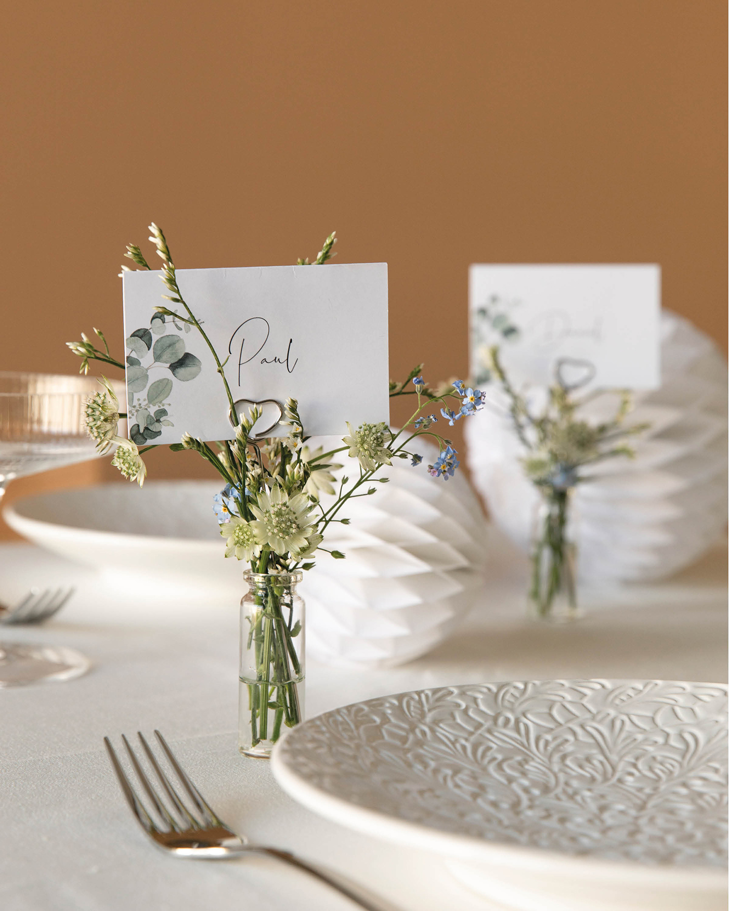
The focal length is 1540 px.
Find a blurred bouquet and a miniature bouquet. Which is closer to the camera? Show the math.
Blurred bouquet: at (551, 456), depth ≈ 73.8 cm
Miniature bouquet: at (265, 489), depth ≈ 48.0 cm
Comparison: 48.0 < 73.8
Closer to the camera: miniature bouquet
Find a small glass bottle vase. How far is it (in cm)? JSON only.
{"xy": [271, 660], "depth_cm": 48.6}
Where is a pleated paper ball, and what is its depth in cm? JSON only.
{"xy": [395, 569], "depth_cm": 58.7}
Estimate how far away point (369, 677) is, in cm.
59.7
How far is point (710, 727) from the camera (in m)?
0.469
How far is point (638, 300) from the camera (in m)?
0.745
